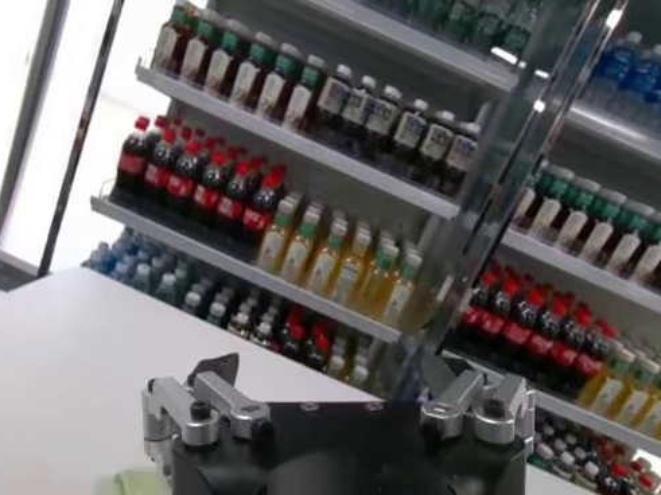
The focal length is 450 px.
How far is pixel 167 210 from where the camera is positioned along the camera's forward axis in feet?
3.811

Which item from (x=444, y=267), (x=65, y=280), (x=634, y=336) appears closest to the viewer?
(x=65, y=280)

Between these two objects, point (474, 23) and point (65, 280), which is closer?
point (65, 280)

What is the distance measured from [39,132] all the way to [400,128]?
1.500 meters

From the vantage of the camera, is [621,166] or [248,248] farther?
[621,166]

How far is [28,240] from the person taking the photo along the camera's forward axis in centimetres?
183.8

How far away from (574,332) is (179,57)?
49.15 inches

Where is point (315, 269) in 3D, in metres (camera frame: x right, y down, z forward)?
(-0.040, 0.058, 1.163)

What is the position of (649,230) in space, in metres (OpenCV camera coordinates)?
(0.816, -0.042, 1.177)

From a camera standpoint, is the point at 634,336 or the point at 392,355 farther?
the point at 634,336

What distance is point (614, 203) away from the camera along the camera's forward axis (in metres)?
1.166

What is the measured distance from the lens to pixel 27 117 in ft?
5.583

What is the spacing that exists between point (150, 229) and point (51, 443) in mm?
842

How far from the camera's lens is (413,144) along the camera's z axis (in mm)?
1141

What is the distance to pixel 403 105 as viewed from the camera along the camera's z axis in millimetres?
1134

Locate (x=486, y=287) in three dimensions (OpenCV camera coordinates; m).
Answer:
(0.402, 0.103, 1.170)

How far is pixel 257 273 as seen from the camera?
1.143 meters

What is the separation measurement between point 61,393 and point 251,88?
0.897m

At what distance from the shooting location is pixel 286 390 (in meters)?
0.577

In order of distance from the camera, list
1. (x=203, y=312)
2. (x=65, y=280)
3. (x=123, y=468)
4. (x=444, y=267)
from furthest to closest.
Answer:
1. (x=203, y=312)
2. (x=444, y=267)
3. (x=65, y=280)
4. (x=123, y=468)

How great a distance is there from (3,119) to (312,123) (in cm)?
144.3

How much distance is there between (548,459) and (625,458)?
314 millimetres

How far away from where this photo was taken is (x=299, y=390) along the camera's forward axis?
1.934 ft
